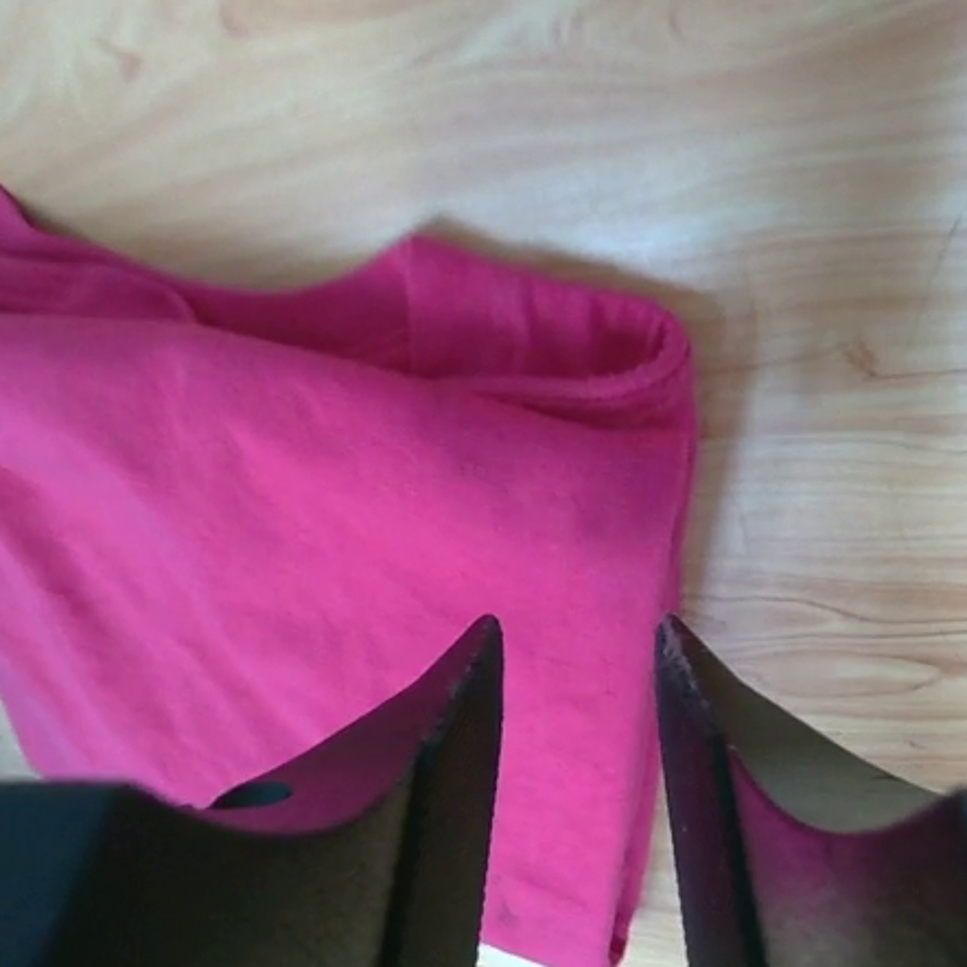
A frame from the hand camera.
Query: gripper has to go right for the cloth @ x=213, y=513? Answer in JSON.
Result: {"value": false}
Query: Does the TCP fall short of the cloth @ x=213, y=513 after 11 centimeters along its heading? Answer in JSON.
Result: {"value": false}
